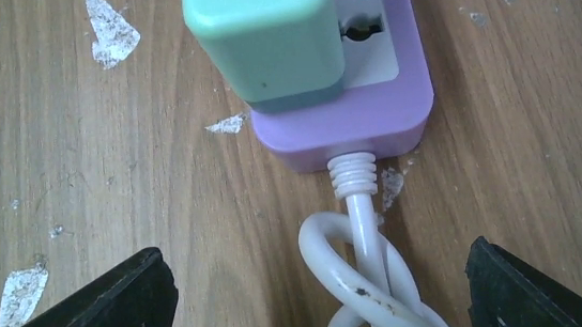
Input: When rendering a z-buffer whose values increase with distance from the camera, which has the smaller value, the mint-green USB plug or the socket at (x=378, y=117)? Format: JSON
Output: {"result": "the mint-green USB plug"}
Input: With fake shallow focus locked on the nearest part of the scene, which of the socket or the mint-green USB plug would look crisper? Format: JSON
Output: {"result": "the mint-green USB plug"}
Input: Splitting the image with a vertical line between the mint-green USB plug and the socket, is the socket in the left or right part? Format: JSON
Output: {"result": "right"}
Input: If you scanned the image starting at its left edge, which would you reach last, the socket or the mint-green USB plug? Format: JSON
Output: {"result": "the socket"}
